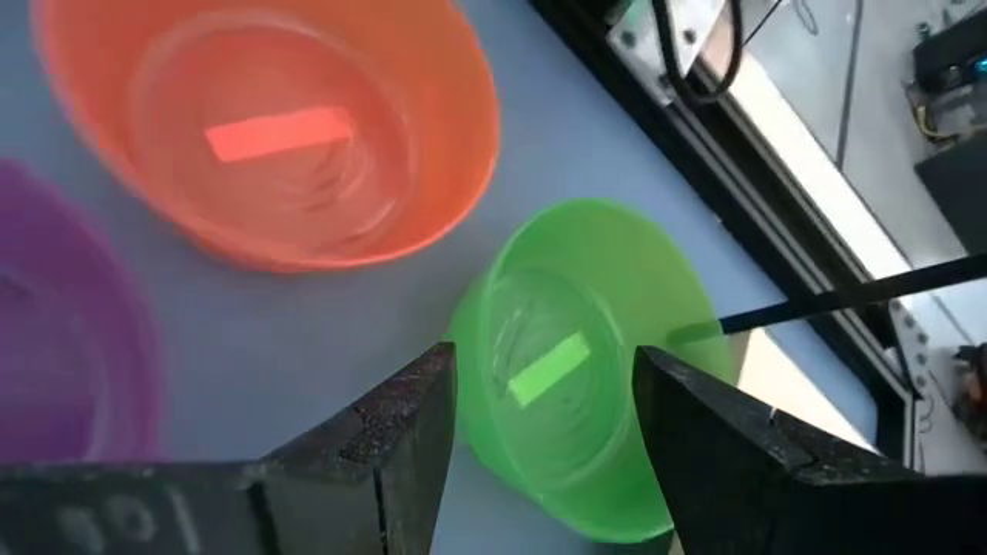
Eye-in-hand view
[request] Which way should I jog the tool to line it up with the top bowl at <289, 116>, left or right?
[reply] left
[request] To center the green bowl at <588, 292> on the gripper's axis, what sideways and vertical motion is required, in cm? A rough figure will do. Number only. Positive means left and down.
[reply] [-3, 3]
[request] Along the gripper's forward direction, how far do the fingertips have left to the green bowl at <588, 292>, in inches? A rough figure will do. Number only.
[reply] 5
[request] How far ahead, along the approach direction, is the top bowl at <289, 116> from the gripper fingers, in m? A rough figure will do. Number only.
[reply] 0.10
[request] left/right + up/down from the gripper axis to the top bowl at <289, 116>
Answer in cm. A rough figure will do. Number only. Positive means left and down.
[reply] [9, -5]
